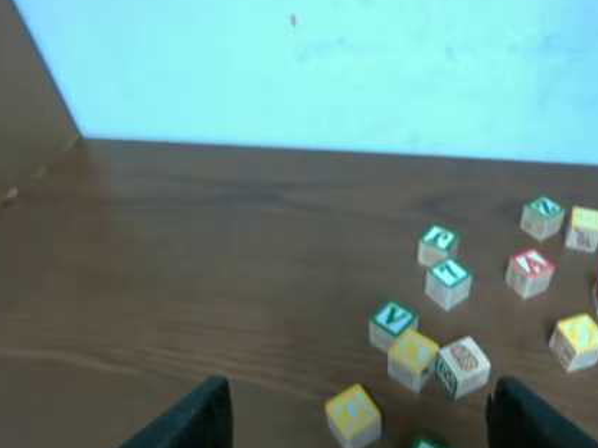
Q1. Verify: width of the block at (355, 418) > 7.5 cm? Reply YES or NO.
A1. NO

Q2. What width must the gripper clear to close on the yellow cube at (412, 353) (centimeters)?
A2. 3.8 cm

Q3. i need the depth for the block at (355, 418)
Report lengths in centimeters.
A3. 32.7 cm

